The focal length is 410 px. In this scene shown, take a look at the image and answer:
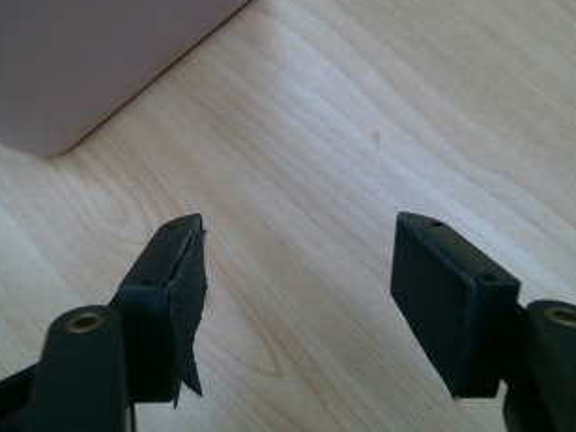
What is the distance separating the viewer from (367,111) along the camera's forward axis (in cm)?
18.6

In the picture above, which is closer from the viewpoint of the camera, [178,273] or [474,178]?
[178,273]

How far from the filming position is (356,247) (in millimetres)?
173

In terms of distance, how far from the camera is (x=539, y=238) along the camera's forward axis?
0.581ft

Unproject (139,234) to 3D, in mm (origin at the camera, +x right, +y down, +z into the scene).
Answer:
(-64, 8, 172)

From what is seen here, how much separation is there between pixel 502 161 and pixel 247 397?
14.8 cm

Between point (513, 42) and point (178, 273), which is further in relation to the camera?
point (513, 42)

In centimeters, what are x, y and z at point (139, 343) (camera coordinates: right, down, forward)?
(-2.7, 2.3, 7.1)

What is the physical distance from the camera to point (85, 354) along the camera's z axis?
5.8 centimetres

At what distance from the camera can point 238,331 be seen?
0.165 meters

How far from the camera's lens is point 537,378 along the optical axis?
6.3 centimetres

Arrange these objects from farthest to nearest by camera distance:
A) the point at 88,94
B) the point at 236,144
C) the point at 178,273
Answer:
the point at 236,144 → the point at 88,94 → the point at 178,273

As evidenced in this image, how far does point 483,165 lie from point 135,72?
0.512ft

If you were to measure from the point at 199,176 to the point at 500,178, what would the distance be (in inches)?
5.20

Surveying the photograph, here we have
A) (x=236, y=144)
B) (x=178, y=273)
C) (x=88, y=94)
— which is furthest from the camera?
(x=236, y=144)

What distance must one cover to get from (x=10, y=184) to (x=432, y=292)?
0.182 m

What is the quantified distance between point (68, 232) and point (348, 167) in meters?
0.126

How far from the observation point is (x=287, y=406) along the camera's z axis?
0.522 ft

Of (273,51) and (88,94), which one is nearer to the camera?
(88,94)

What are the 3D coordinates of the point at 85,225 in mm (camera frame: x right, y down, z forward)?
(-89, 4, 172)

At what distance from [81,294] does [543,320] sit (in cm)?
16.3

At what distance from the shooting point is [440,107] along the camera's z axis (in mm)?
188

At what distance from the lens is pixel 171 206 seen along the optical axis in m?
0.175
